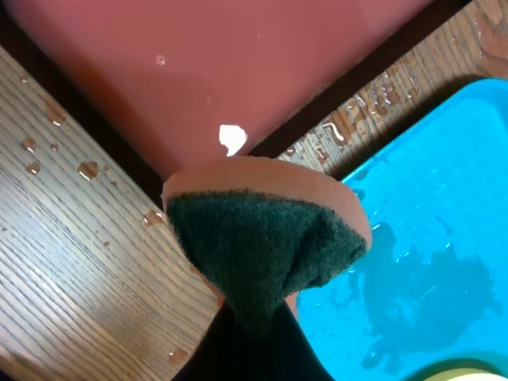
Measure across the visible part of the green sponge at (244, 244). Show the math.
Actual size ~ 2.7 cm
Opposite edges: (206, 277), (298, 200)
Size in the image = sqrt((298 - 206)**2 + (277 - 200)**2) = 120 px
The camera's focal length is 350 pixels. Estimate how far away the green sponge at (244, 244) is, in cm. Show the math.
Distance = focal length * actual size / size in the image = 350 * 2.7 / 120 = 7.9 cm
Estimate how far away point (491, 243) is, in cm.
32.2
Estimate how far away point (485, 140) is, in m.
0.29
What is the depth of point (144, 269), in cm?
27.2
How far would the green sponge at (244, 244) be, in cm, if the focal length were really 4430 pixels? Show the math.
Distance = focal length * actual size / size in the image = 4430 * 2.7 / 120 = 99.7 cm
